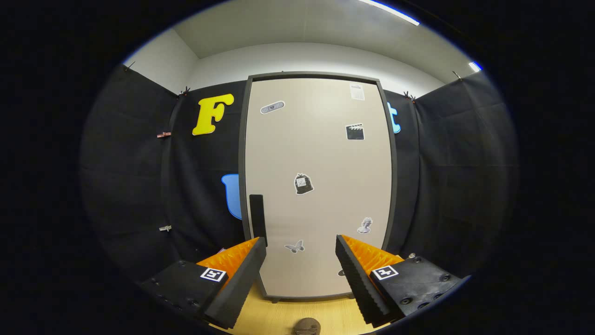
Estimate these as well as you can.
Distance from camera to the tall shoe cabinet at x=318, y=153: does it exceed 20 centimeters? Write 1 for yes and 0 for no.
1
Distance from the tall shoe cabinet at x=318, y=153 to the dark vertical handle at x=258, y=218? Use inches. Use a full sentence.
The estimated distance from the tall shoe cabinet at x=318, y=153 to the dark vertical handle at x=258, y=218 is 8.2 inches.
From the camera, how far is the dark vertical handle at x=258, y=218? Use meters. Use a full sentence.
The camera sees the dark vertical handle at x=258, y=218 at a depth of 0.317 meters.
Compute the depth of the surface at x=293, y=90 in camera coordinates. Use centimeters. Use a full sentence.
The surface at x=293, y=90 has a depth from the camera of 31.8 centimeters.
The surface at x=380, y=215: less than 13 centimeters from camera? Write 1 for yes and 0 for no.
0
